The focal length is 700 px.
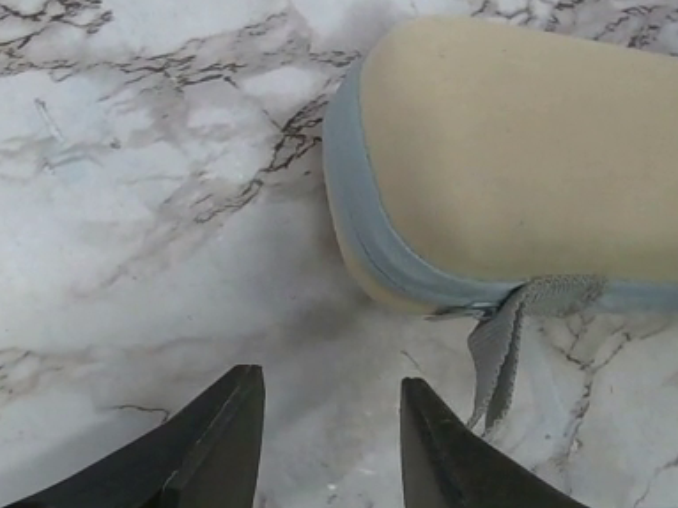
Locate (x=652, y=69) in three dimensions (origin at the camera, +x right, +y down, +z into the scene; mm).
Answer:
(81, -47, 180)

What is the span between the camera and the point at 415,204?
0.483 feet

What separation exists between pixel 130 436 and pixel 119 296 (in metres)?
0.036

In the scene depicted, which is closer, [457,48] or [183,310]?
[457,48]

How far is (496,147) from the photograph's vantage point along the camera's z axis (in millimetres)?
152

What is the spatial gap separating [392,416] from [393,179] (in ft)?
0.271

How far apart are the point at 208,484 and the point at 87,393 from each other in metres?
0.091

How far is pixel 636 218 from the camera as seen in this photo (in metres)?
0.159

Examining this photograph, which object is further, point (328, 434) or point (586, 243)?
point (328, 434)

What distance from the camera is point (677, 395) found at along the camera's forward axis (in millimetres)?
239

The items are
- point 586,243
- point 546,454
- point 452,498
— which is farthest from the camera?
point 546,454

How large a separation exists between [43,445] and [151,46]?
106 millimetres

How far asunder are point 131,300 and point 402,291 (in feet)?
0.232

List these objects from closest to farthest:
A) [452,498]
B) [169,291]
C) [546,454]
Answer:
[452,498] < [169,291] < [546,454]

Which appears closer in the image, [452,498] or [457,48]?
[452,498]

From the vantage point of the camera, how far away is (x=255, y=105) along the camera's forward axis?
0.195 m

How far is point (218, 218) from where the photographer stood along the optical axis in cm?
18.9

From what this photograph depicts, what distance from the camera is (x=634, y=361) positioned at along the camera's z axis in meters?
0.234

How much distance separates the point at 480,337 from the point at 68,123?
0.116 metres

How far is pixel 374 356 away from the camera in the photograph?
7.91 inches

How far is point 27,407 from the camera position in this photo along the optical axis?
168 millimetres

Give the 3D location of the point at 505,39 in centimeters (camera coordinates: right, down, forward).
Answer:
(3.9, -5.0, 16.6)

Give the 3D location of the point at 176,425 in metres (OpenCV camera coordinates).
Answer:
(-0.025, 0.027, 0.107)
